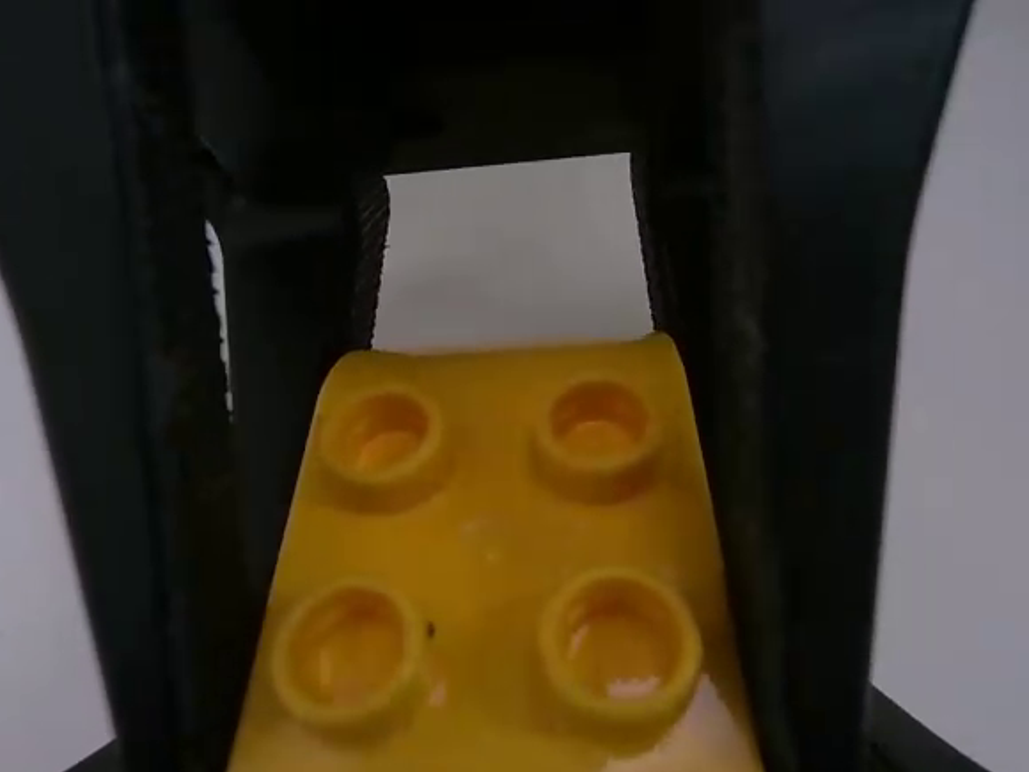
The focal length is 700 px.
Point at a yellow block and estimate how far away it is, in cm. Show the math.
Location: (497, 641)
Edges: (275, 577), (722, 577)
Apparent size = 722 - 275 = 447 px
Real size ~ 3.3 cm
Distance = focal length * real size / apparent size = 700 * 3.3 / 447 = 5.2 cm
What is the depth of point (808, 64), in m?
0.039
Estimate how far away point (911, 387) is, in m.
0.137
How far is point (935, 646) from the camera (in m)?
0.104
